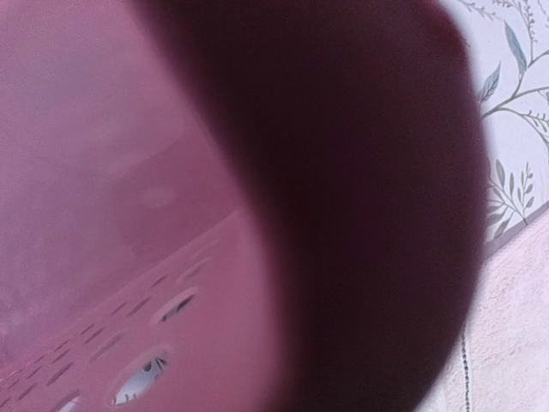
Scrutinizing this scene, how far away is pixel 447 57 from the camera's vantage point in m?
0.093

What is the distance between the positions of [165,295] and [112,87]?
0.074 meters

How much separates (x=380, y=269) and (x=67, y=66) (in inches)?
5.45

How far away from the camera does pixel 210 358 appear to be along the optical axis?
0.310ft

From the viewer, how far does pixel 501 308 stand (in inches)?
3.94

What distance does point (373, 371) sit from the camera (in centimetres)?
9.5

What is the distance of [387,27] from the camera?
0.298ft

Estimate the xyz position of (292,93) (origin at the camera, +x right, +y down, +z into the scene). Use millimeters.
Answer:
(7, -35, 91)

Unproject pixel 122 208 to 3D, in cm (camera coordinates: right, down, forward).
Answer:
(-5.0, 0.2, 8.9)

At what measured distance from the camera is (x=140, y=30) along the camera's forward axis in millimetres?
86

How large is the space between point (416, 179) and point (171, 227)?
85mm

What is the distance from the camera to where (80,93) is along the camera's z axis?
8.5 centimetres

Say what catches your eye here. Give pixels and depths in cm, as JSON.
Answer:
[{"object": "perforated basket wall", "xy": [129, 342], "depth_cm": 9.3}]

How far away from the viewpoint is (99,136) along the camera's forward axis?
3.43 inches
